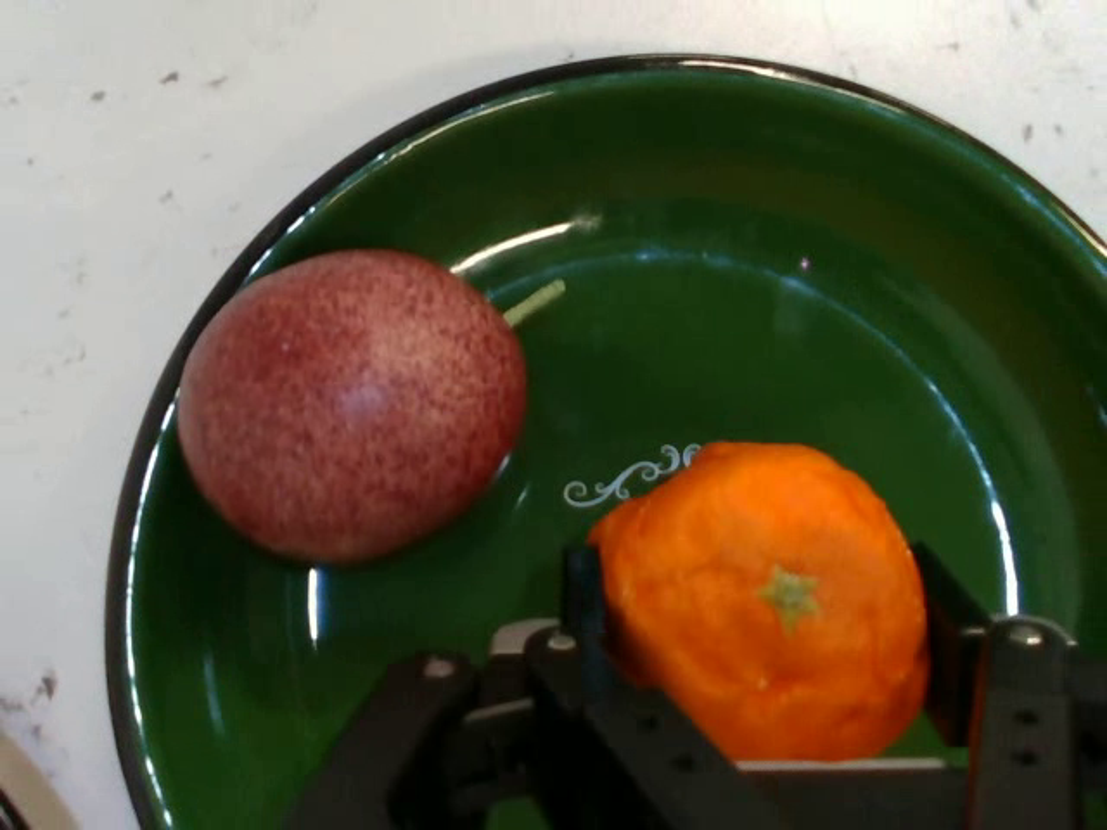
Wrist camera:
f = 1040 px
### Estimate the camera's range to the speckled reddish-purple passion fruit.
186 millimeters.

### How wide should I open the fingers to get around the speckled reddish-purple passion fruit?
65 millimeters.

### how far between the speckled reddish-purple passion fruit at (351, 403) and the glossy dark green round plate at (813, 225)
125 millimeters.

